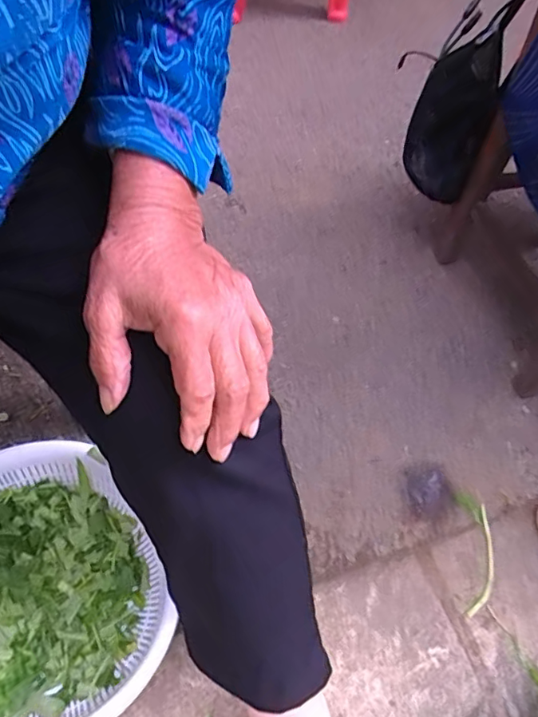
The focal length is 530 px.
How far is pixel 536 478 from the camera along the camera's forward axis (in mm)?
703

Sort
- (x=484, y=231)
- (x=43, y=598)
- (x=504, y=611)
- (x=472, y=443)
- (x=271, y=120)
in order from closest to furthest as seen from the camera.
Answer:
(x=43, y=598)
(x=504, y=611)
(x=472, y=443)
(x=484, y=231)
(x=271, y=120)

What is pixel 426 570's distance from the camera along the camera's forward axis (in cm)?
63.2

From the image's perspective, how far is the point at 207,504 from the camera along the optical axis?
1.125 feet

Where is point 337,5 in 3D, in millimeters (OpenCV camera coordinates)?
(171, -884, 1332)

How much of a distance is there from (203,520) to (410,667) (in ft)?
1.251

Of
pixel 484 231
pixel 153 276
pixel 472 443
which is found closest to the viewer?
pixel 153 276

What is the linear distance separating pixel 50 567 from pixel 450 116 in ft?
2.537

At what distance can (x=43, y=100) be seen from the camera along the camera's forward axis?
27.3 centimetres

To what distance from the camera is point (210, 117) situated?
0.325 metres

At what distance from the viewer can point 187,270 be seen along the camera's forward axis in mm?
295

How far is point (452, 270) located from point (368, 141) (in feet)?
1.145

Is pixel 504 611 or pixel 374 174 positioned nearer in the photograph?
pixel 504 611

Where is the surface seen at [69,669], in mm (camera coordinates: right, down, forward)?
(-198, 309, 528)

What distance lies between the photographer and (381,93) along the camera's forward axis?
1.161 metres

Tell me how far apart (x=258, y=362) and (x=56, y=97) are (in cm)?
17.9

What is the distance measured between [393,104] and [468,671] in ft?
3.418

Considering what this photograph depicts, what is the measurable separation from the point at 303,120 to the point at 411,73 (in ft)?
0.811

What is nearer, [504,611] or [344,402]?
[504,611]

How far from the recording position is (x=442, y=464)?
698mm

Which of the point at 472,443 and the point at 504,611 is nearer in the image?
the point at 504,611

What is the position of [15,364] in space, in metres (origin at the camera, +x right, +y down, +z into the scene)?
(-0.345, 0.008, 0.724)

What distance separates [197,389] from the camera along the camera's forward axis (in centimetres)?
28.4
